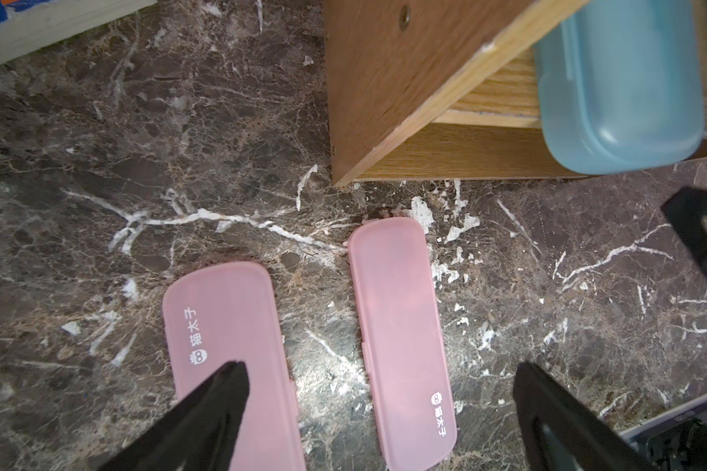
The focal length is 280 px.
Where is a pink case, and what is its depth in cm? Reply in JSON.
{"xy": [395, 299], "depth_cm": 26.2}
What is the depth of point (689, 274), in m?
0.438
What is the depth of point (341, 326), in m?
0.260
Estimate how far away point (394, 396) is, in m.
0.254
